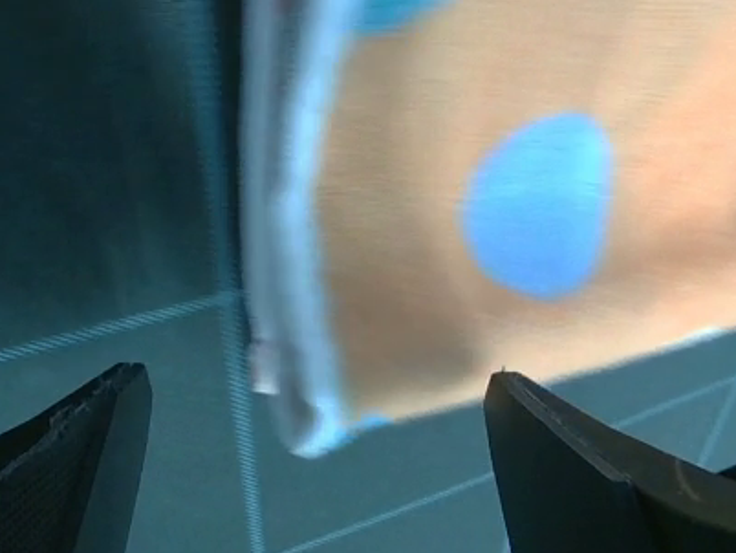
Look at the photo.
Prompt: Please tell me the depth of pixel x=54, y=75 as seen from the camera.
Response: About 0.124 metres.

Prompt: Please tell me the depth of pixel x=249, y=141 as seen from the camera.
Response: About 0.143 metres.

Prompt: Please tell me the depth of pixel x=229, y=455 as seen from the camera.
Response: About 0.196 metres.

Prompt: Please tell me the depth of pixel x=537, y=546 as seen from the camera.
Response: About 0.115 metres.

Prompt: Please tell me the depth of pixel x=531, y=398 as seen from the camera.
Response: About 0.122 metres.

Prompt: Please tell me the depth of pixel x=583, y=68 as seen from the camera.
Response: About 0.151 metres.

